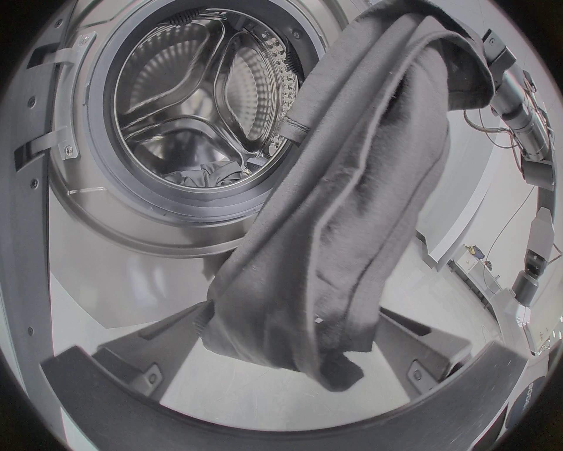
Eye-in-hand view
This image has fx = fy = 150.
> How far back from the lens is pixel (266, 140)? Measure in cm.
49.5 cm
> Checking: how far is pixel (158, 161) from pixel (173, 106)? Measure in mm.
164 mm
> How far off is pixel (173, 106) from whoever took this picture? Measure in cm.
26.4 cm
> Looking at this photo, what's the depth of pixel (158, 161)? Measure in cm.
34.8 cm
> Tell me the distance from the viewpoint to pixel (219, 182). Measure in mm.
372 mm
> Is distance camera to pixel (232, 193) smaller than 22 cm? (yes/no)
no
